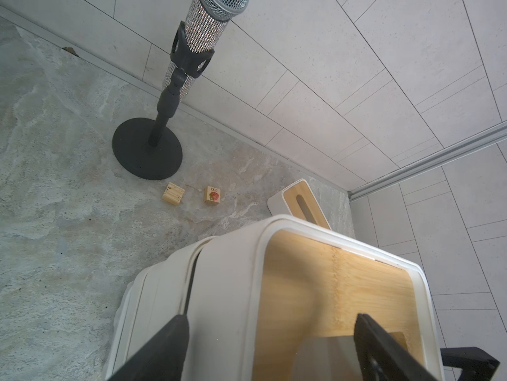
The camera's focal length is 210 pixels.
Query: Identify whether the end effector should move up or down in the wrist image to point at the microphone near (205, 19).
Result: up
Query: how far till the fingertips are even with the microphone near (205, 19)
Result: about 214 millimetres
Query: fingertips to the black stand near (148, 148), forward component along the gripper's pointing direction only?
Result: about 317 millimetres
Query: Where is the microphone near (205, 19) left-right relative to the gripper fingers, and how far?
Result: 71 millimetres left
